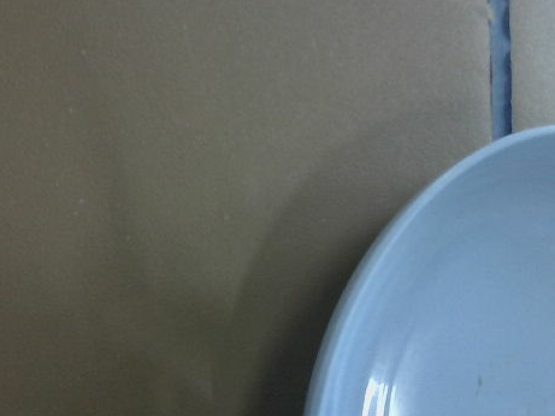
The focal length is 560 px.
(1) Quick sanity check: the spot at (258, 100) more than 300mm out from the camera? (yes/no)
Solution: no
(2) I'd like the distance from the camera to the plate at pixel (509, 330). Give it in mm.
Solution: around 197mm
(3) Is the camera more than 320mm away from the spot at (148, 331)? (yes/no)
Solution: no
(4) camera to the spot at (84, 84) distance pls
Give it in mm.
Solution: around 146mm
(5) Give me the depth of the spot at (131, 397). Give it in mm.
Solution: around 152mm
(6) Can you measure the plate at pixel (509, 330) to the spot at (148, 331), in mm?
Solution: around 126mm
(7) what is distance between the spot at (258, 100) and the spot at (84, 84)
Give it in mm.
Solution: around 48mm
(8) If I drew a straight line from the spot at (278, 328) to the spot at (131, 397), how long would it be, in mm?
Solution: around 45mm
